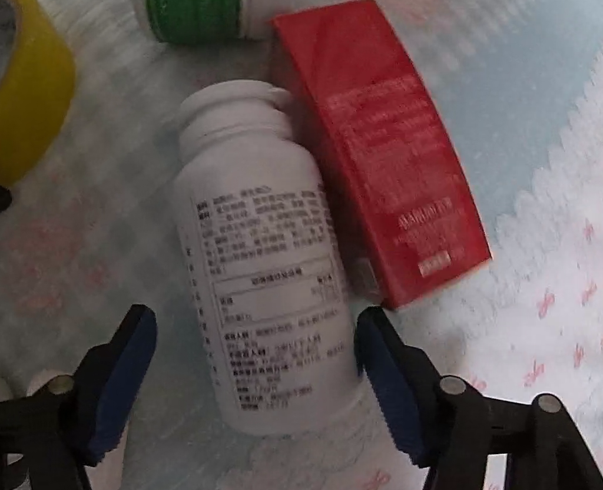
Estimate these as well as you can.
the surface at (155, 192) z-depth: 11.8 cm
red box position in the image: (383, 154)
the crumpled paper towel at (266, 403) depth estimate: crumpled paper towel not found
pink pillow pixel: no pink pillow visible
